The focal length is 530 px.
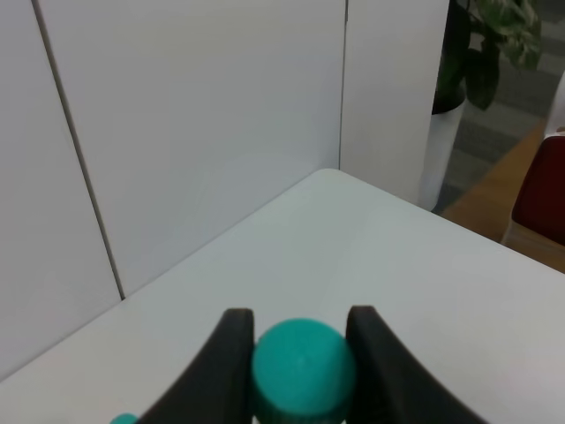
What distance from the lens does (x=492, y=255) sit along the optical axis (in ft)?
2.008

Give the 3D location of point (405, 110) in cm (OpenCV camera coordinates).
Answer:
(19.6, -17.3, 89.9)

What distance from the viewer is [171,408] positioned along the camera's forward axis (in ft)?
0.250

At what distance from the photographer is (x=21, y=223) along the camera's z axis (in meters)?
0.417

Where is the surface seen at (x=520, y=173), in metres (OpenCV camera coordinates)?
(0.788, -0.139, 1.837)

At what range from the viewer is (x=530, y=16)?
1151 mm

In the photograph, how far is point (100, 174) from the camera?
17.80 inches

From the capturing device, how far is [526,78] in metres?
2.397

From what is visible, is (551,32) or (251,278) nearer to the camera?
(251,278)

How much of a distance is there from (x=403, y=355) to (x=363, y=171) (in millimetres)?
778

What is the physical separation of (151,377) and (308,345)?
1.376 feet

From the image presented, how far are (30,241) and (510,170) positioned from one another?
172.7 centimetres

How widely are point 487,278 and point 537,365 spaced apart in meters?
0.111

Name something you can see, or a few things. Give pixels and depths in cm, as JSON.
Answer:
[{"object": "potted plant", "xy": [491, 44], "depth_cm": 126.2}]

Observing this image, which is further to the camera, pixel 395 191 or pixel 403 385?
pixel 395 191

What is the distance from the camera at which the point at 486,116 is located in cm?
213.8

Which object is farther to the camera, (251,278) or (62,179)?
(251,278)

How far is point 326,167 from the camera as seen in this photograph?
75.5 cm
